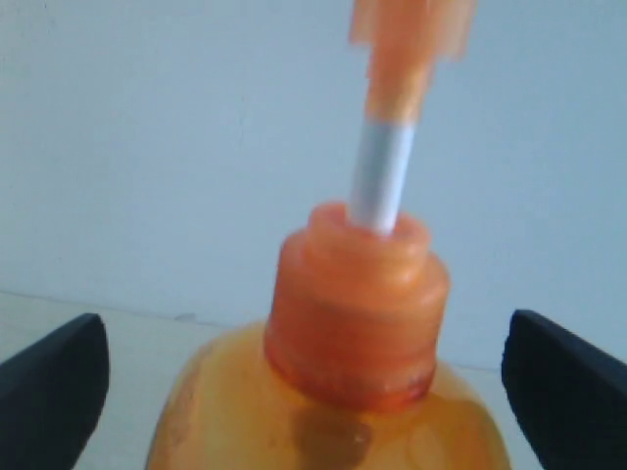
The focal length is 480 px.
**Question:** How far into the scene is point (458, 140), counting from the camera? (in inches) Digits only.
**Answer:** 16.9

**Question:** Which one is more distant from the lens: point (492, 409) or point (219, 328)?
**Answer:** point (219, 328)

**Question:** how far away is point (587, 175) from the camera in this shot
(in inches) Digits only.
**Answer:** 16.9

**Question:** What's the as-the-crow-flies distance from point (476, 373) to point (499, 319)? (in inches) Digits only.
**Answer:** 2.3

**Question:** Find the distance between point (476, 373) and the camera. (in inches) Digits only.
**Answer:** 19.0

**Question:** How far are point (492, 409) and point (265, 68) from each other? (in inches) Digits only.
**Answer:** 14.2

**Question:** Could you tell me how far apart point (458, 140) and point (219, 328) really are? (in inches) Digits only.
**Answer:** 11.9

